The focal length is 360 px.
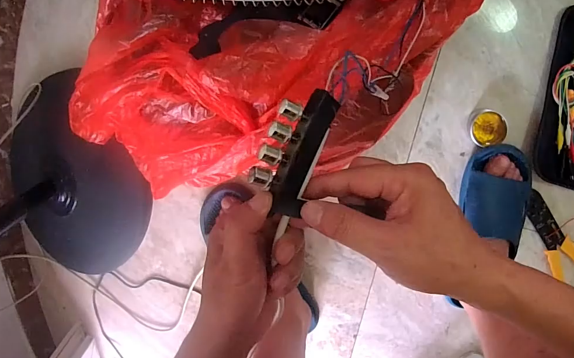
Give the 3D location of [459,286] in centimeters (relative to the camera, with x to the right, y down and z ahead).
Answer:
(10.5, 6.5, 19.3)

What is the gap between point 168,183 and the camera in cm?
41.1

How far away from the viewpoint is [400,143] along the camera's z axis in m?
0.48

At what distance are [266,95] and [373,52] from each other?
114 millimetres

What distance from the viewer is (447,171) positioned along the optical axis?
479 millimetres

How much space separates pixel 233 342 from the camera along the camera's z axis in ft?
0.82

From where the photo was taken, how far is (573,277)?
18.87 inches

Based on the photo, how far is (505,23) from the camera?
397 millimetres

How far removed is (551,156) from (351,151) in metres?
0.30

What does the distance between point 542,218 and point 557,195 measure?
0.05 meters

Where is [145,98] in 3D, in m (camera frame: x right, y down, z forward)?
(-0.159, -0.092, 0.366)

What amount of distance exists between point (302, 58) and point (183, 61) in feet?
0.37

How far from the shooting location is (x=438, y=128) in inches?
18.26

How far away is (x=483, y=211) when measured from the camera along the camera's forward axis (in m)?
0.43

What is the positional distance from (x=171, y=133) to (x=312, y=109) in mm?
230

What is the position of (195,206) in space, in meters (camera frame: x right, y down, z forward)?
(-0.150, 0.039, 0.566)

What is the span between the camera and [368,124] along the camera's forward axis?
1.290 ft
